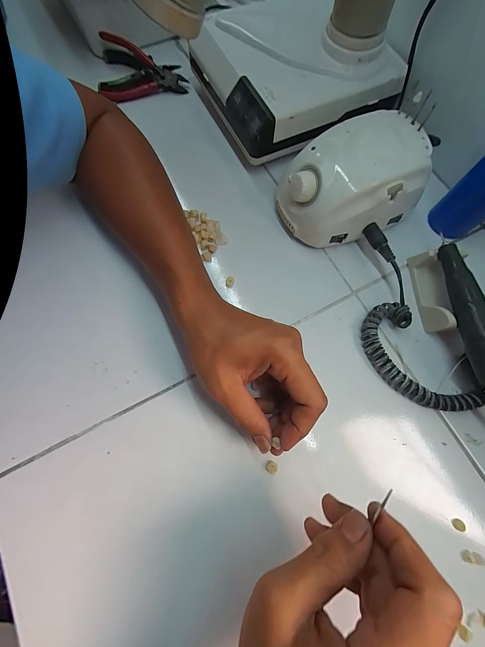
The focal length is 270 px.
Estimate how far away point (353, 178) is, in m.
0.247
